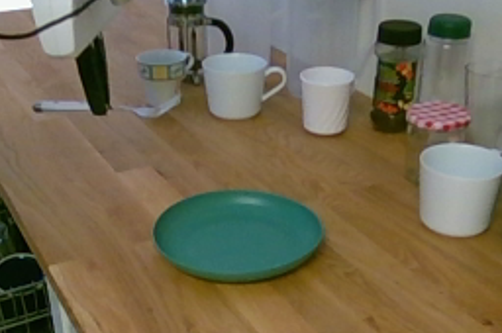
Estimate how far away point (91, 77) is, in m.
0.936
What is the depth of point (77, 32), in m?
0.845
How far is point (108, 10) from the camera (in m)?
0.946
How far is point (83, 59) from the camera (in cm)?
92.0
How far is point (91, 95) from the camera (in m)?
0.954
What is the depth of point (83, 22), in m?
0.863
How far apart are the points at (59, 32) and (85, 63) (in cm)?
9.9
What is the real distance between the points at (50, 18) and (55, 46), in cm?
2.9
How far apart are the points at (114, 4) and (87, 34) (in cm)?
11.7
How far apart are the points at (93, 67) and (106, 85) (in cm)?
3.9
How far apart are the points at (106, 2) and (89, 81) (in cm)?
10.0
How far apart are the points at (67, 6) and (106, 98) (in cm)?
16.2
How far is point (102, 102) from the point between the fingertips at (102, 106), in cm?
1.7
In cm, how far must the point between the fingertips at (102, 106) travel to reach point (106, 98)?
1.9
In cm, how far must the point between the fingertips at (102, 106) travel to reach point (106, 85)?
3.0
